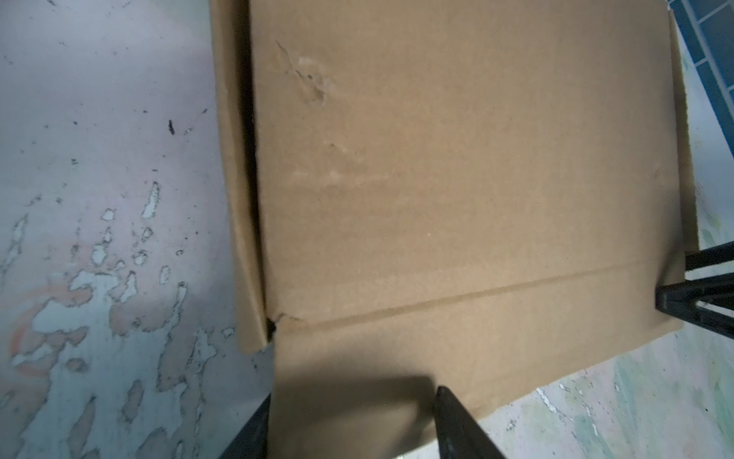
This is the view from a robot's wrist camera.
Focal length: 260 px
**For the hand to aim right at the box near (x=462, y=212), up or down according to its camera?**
up

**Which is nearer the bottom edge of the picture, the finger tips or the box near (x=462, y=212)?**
the finger tips

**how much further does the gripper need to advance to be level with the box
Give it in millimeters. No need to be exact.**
31

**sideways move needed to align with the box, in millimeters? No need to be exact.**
40 to the right

